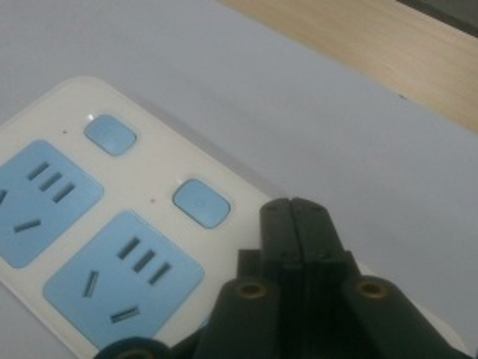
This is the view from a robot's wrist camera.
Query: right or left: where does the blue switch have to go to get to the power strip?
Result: Left.
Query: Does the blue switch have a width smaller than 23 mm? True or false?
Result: True.
